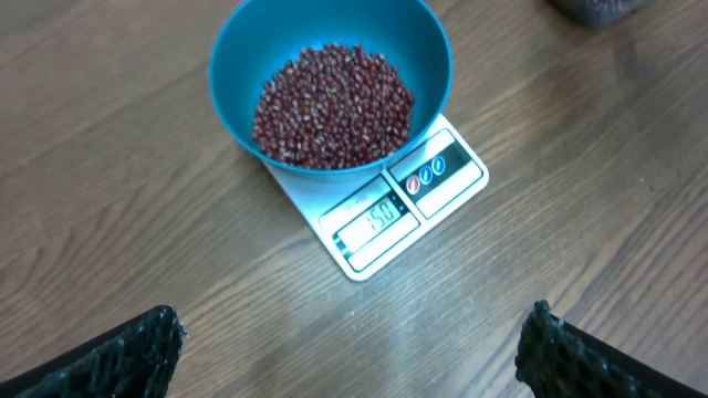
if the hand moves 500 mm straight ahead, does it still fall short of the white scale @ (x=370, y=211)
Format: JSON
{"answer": false}
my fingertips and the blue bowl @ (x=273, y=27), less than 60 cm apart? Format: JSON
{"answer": true}
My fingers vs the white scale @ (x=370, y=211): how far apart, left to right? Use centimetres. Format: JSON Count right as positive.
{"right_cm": 1.3}
